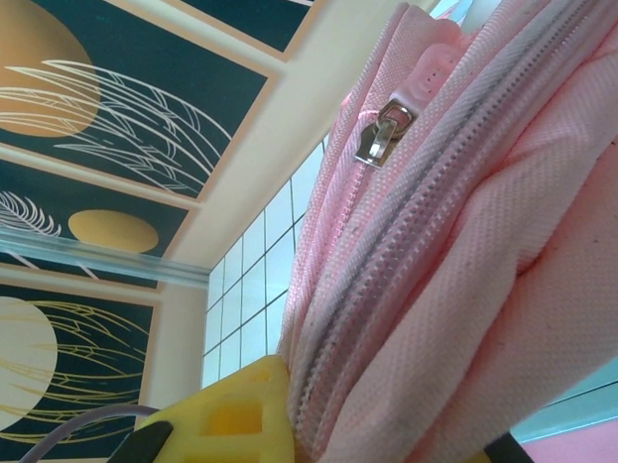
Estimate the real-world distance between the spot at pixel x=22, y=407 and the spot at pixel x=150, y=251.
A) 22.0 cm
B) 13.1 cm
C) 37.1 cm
C)
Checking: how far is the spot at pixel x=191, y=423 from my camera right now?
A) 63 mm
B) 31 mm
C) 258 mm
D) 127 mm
A)
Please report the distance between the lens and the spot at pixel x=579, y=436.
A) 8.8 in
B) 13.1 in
A)
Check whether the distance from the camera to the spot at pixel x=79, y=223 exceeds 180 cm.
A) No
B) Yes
A)
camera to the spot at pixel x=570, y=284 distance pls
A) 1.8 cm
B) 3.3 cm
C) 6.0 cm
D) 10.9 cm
C)
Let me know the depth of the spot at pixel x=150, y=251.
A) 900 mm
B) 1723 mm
A)
